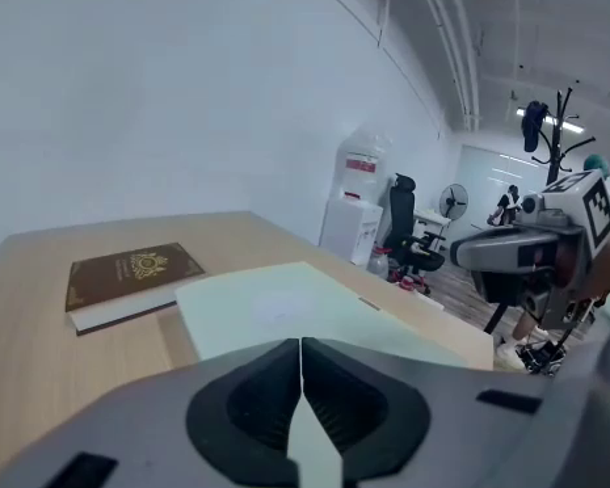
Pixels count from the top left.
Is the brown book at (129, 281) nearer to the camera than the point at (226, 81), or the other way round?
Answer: brown book at (129, 281)
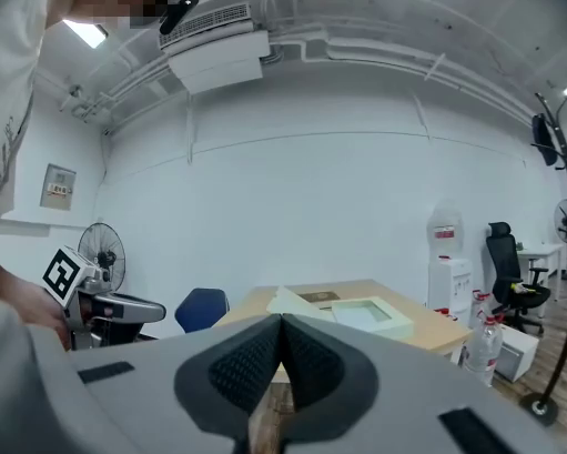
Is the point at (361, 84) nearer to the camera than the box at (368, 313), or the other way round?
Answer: box at (368, 313)
